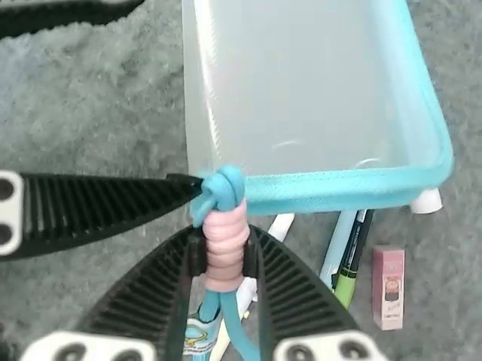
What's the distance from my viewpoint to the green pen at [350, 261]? approx. 24.1 cm
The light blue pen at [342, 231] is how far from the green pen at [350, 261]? approx. 2.2 cm
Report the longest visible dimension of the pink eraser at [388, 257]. approx. 6.0 cm
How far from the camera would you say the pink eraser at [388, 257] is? approx. 23.8 cm
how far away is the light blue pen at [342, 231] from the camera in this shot approx. 24.0 cm
